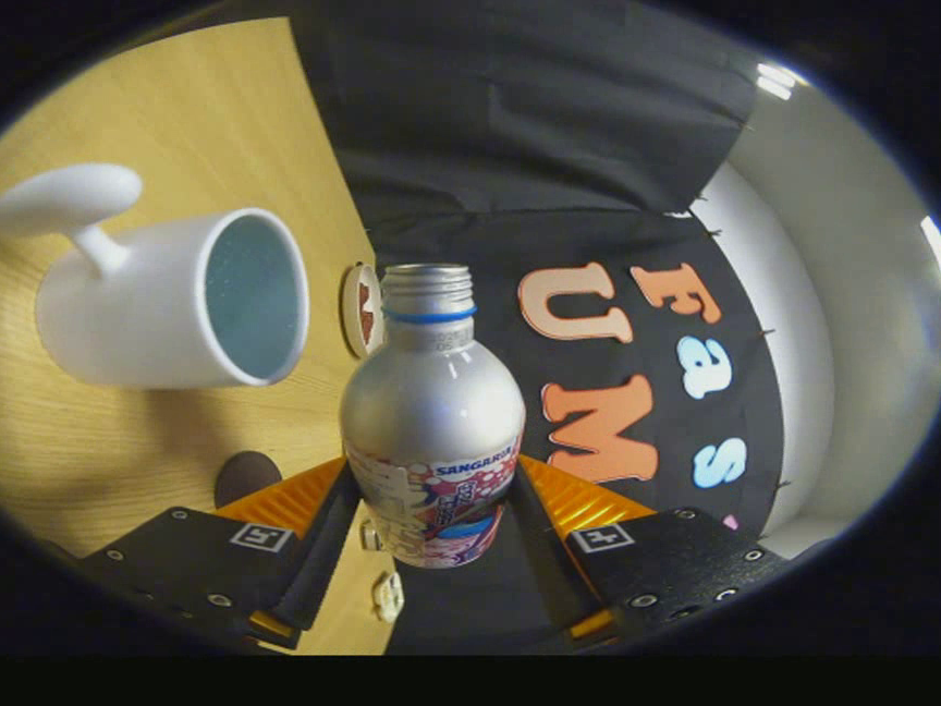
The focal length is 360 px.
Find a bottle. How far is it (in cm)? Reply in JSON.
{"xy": [432, 413], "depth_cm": 10.0}
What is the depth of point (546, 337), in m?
0.849
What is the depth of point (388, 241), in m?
0.944
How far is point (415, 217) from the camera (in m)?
0.926
